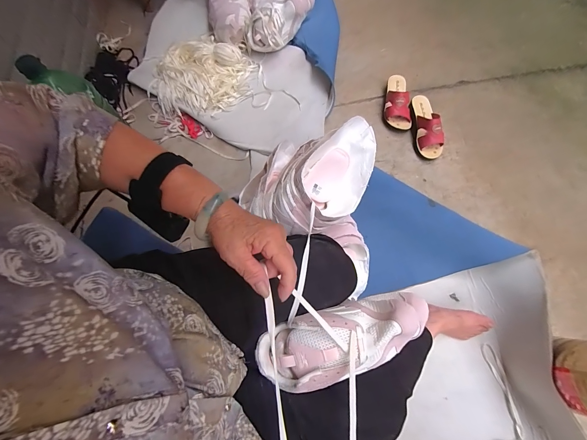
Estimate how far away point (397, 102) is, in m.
0.904
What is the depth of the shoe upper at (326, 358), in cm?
39.0
